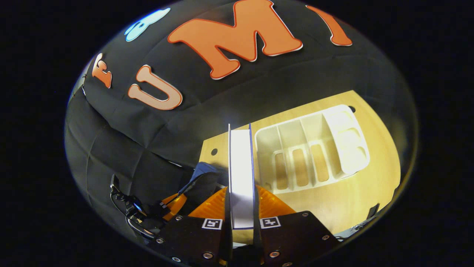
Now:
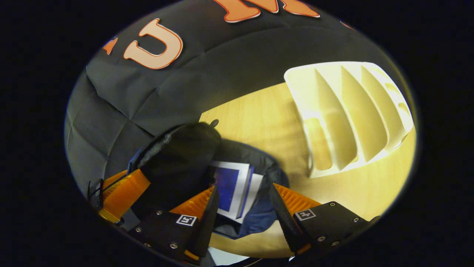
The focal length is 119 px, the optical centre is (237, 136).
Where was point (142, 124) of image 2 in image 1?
[155, 150]
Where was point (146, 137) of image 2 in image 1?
[162, 161]
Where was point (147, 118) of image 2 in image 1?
[160, 146]
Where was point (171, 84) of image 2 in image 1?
[177, 122]
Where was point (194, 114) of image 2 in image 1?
[197, 143]
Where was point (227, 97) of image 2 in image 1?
[223, 130]
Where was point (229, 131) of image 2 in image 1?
[225, 159]
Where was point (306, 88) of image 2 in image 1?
[272, 138]
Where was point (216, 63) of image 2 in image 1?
[211, 110]
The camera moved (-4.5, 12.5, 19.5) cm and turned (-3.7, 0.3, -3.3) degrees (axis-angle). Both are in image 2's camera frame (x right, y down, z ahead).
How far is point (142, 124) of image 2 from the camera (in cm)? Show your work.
Match in image 1: (155, 150)
Lens distortion: too large to triangulate
Depth ≈ 55.2 cm
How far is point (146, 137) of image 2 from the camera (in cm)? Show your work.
Match in image 1: (162, 161)
Lens distortion: too large to triangulate
Depth ≈ 52.0 cm
